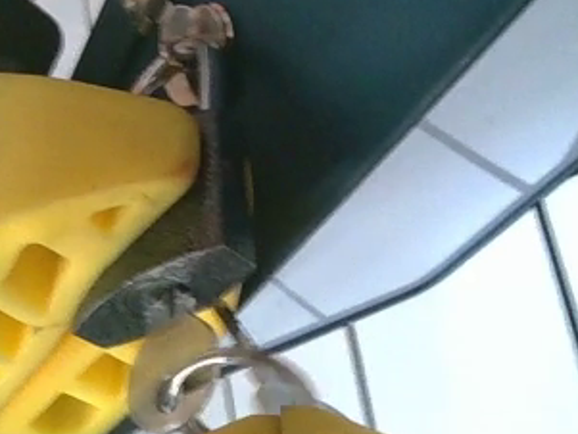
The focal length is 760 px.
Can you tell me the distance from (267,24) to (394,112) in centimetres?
3.0

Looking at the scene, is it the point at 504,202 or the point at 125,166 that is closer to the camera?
the point at 125,166

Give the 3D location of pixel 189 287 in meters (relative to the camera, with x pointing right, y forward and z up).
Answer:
(-0.015, 0.110, -0.010)

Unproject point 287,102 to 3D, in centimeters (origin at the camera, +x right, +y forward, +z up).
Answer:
(0.0, 12.8, 1.9)

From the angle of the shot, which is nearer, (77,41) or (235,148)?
(235,148)

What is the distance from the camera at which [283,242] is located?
0.133 meters

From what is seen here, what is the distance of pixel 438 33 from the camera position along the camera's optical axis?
10.7cm

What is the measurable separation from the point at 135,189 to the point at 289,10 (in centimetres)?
4.2

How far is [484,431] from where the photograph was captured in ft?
0.855

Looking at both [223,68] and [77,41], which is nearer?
[223,68]

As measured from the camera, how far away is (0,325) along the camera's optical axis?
4.56 inches

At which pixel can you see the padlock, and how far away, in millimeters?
(164, 289), 110 millimeters

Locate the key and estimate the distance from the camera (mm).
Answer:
[198, 383], 104 mm

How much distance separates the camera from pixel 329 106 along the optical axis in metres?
0.122

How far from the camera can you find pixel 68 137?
111mm

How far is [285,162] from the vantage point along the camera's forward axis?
130mm

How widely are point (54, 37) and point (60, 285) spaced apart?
108mm

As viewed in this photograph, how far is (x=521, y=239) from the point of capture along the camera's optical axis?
0.247 m

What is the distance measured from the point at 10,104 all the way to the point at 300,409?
64 mm
